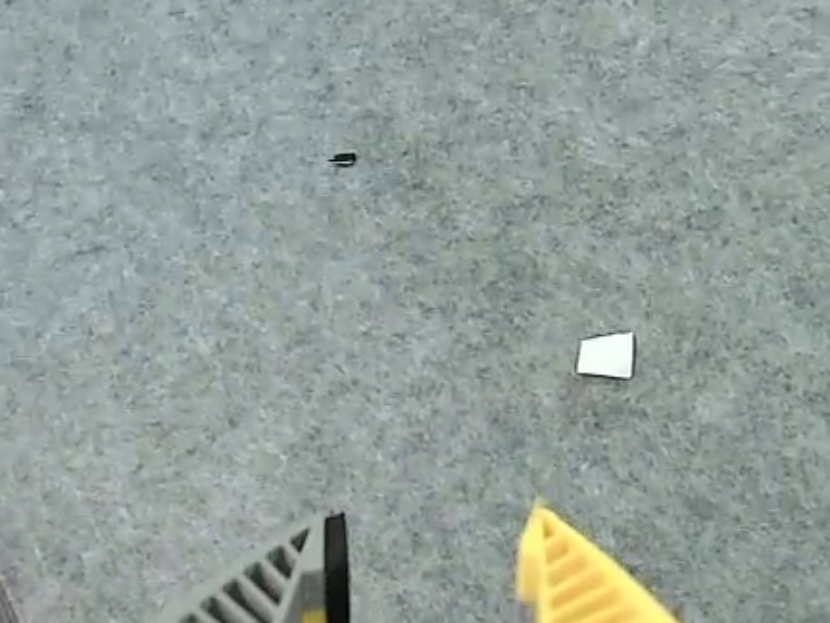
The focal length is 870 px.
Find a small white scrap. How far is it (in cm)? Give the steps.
Location: (606, 356)
Endpoints: (577, 355), (634, 355)
Apparent size = 634 - 577 = 57 px
Actual size ~ 1.5 cm
Depth = focal length * actual size / apparent size = 870 * 1.5 / 57 = 22.9 cm
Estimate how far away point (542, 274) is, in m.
0.244
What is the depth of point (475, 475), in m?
0.230
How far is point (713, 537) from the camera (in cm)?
21.0
